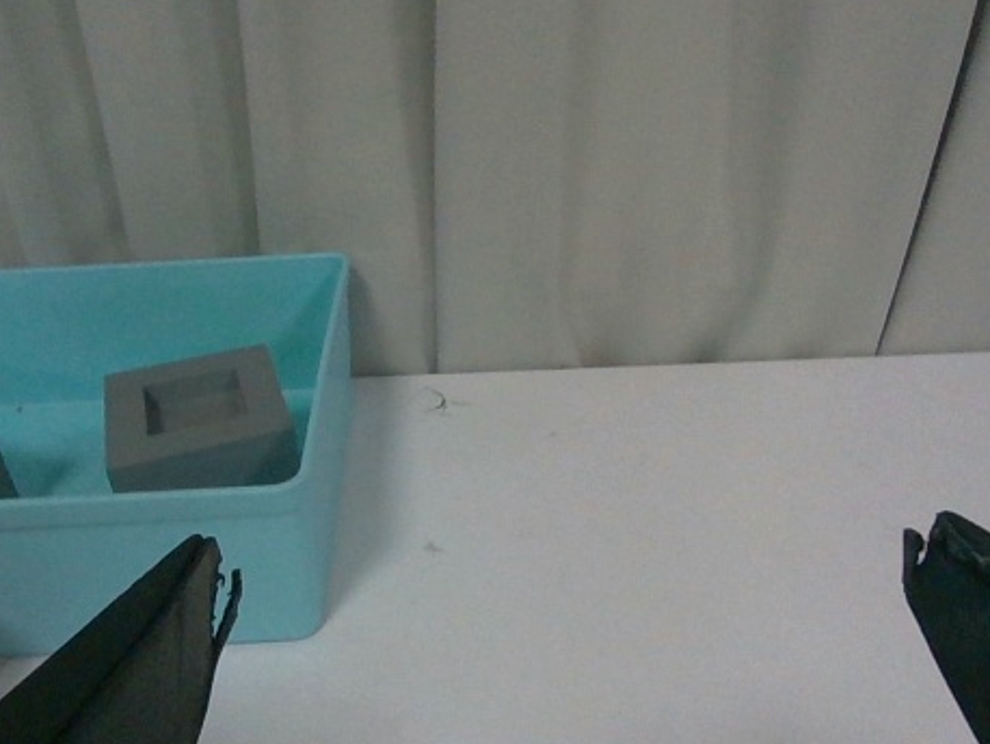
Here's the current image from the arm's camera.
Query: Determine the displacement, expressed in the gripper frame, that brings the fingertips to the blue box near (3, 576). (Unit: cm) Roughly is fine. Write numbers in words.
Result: left: twenty-one centimetres / down: twenty centimetres / forward: twenty centimetres
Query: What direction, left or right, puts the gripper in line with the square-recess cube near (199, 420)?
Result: left
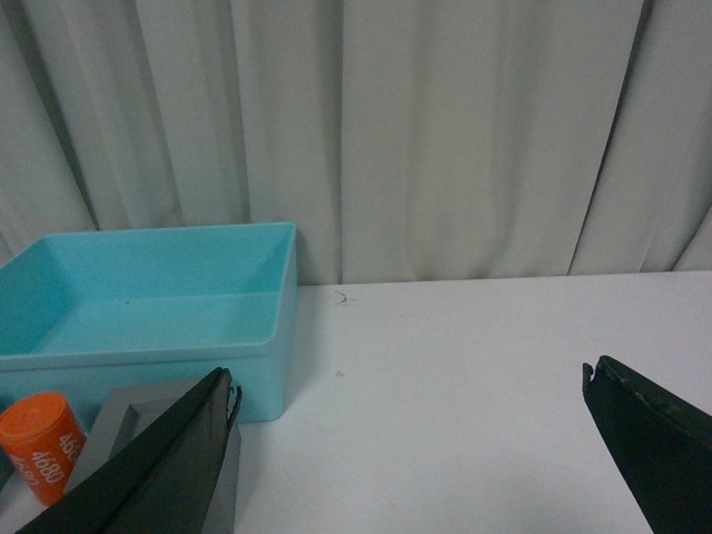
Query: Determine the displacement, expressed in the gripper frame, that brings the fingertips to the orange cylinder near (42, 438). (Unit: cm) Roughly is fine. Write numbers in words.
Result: left: twenty-three centimetres / down: nineteen centimetres / forward: fourteen centimetres
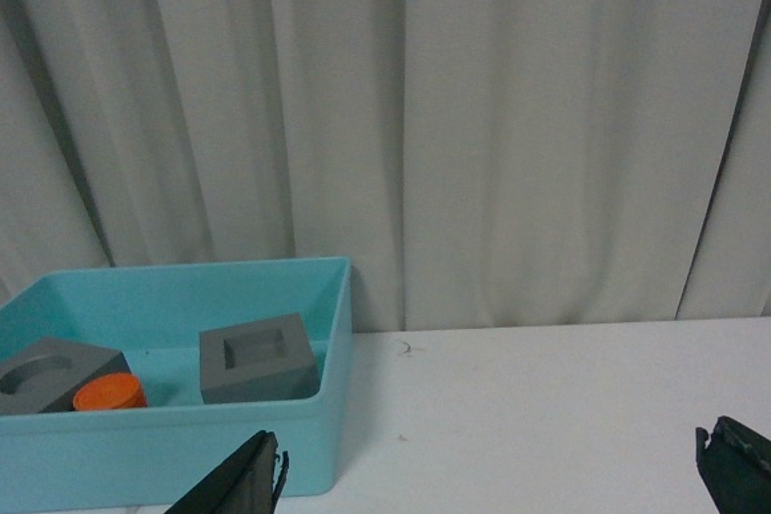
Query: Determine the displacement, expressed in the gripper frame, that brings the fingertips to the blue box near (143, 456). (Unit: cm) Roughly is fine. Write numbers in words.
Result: left: twenty-one centimetres / down: twenty centimetres / forward: twenty centimetres
